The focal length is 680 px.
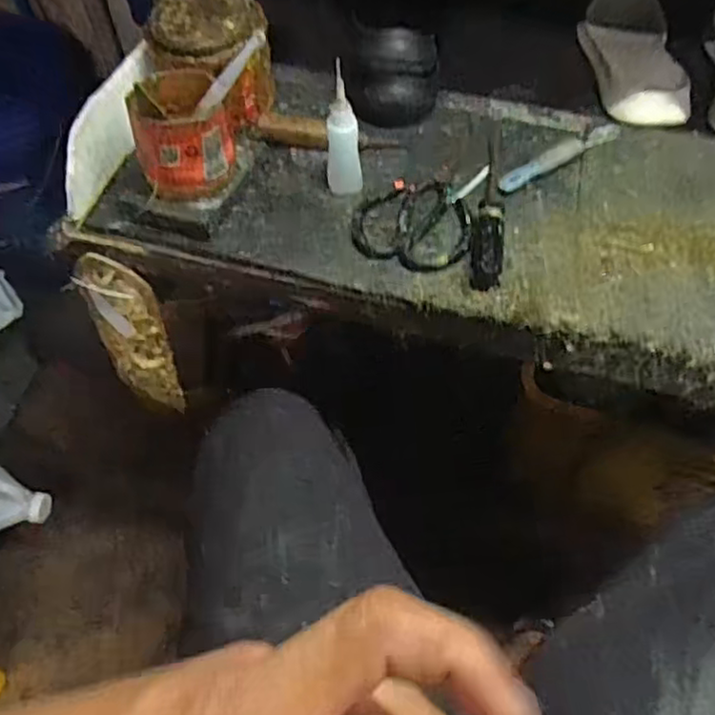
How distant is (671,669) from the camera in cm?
45.7

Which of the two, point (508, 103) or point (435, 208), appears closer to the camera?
point (435, 208)

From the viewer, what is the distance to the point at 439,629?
6.60 inches

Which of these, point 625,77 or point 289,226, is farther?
point 625,77

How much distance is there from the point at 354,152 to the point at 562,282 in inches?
8.29

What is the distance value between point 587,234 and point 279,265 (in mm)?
261

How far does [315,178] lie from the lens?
636mm

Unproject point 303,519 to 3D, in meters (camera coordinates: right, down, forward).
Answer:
(-0.043, 0.128, 0.538)

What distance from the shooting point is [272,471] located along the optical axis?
56.6 centimetres

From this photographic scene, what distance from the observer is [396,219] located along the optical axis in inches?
23.61

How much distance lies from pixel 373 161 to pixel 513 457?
50.4 centimetres

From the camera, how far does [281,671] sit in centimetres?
16.5

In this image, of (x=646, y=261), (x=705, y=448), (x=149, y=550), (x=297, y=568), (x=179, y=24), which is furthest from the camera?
(x=149, y=550)

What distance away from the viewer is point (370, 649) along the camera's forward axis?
6.43 inches

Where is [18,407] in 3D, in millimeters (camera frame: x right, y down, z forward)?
(-585, 86, 1173)

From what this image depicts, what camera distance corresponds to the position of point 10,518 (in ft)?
3.159

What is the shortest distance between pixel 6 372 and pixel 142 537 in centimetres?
38.5

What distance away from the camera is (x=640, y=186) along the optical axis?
1.996 ft

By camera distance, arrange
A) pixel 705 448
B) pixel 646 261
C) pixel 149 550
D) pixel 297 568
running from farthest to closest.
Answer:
pixel 149 550 → pixel 705 448 → pixel 646 261 → pixel 297 568

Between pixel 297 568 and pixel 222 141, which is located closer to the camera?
pixel 297 568

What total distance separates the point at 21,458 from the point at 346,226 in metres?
0.871

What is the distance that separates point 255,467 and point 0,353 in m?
0.780

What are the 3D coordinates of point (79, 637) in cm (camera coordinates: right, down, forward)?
(-39.5, 39.7, 96.6)
